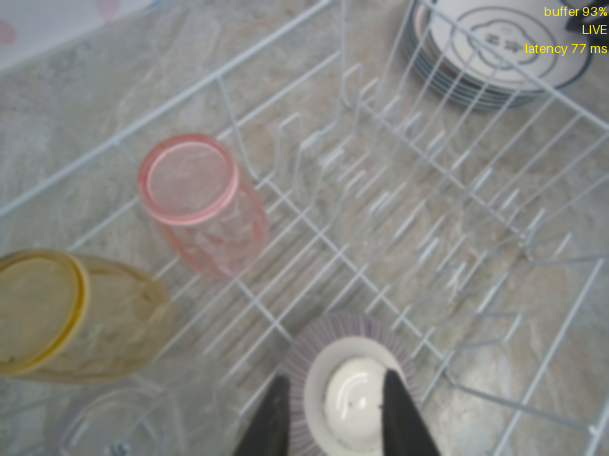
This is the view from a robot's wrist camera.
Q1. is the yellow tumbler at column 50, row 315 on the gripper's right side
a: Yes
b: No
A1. b

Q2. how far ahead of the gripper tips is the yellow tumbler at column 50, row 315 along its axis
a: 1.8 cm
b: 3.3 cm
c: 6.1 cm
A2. c

